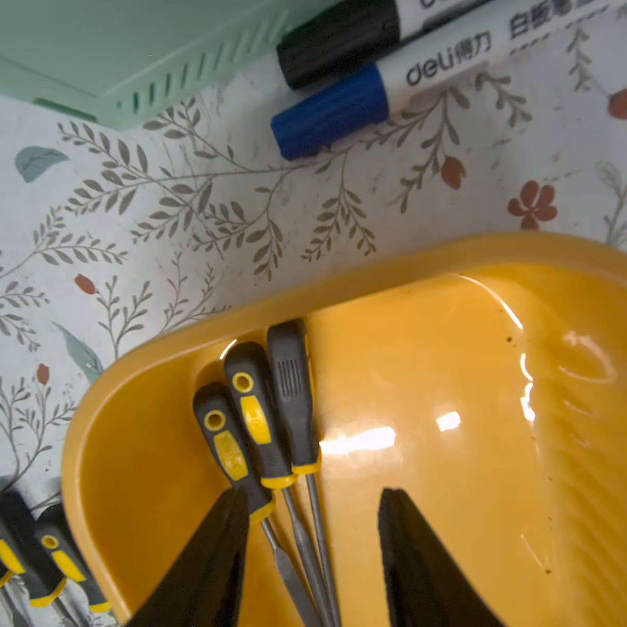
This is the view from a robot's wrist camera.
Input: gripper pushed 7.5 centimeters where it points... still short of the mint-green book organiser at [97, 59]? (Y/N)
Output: N
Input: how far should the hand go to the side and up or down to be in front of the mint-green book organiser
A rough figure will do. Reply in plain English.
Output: 6 centimeters left and 10 centimeters up, then it's aligned.
